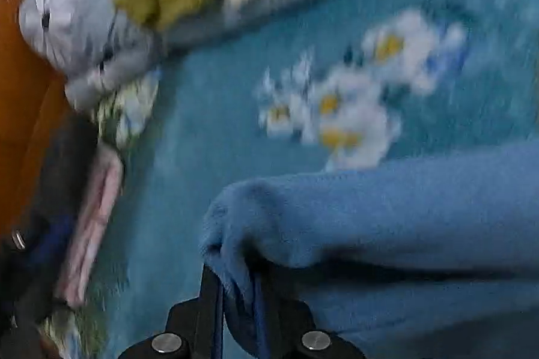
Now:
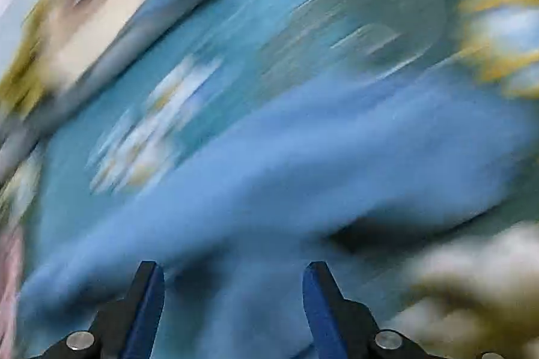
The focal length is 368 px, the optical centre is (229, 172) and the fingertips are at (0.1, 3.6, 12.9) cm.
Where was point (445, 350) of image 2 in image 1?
out of view
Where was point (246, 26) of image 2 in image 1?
out of view
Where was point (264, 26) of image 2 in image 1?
[535, 8]
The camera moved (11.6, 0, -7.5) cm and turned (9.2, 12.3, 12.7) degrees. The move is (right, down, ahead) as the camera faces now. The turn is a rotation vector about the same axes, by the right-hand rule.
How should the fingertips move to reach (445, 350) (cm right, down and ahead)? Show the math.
Match in image 1: out of view, so can't triangulate
Estimated depth ≈ 14.2 cm
Right of the camera ≈ 10.6 cm
Down from the camera ≈ 8.7 cm
Offset = (right, down, depth) - fingertips = (10.6, 8.7, 14.2) - (0.1, 3.6, 12.9) = (10.5, 5.1, 1.3) cm
Between the fingers? no
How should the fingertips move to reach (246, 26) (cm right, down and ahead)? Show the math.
Match in image 1: out of view, so can't triangulate
Estimated depth ≈ 30.2 cm
Right of the camera ≈ 1.5 cm
Down from the camera ≈ -12.8 cm
Offset = (right, down, depth) - fingertips = (1.5, -12.8, 30.2) - (0.1, 3.6, 12.9) = (1.4, -16.4, 17.3) cm
Between the fingers? no
